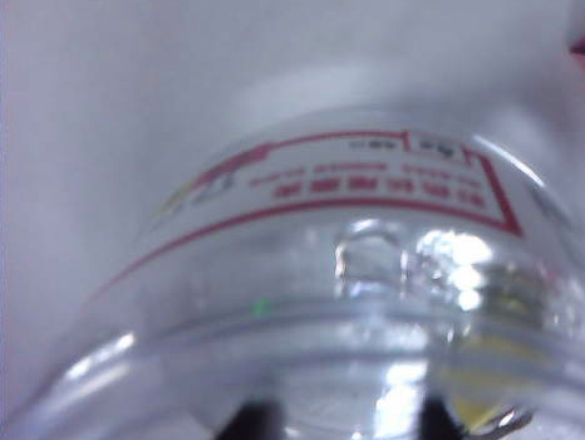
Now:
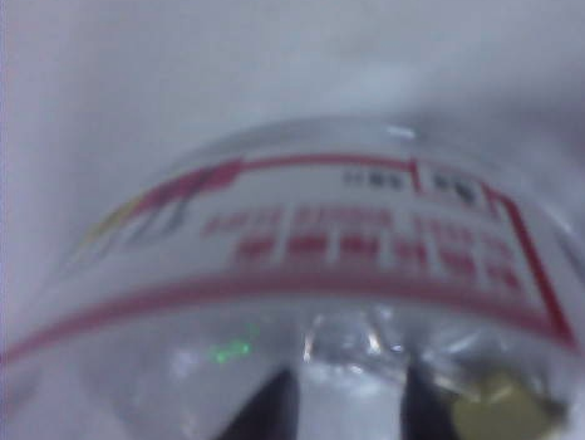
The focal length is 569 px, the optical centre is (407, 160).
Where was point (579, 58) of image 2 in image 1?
[520, 34]
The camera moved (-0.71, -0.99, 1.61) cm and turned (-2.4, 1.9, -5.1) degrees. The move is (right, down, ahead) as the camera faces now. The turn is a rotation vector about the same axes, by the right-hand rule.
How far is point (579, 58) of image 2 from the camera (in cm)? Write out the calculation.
Same point in image 1: (520, 34)
Lens distortion: small
With the camera's turn undone = (520, 34) rotated by (2.4, -1.9, 5.1) degrees = (513, 19)
Parallax in x = 513 − 579 = -66 px
Pixels from centre = 513 − 407 = 106 px
Depth = (focal length × move right − pixels from centre × move ahead) ÷ parallax = (569 × (-0.71) − 106 × 1.61) ÷ (-66) = (-403.99 − 170.66) ÷ (-66) = -574.65 ÷ (-66) = 8.7 cm
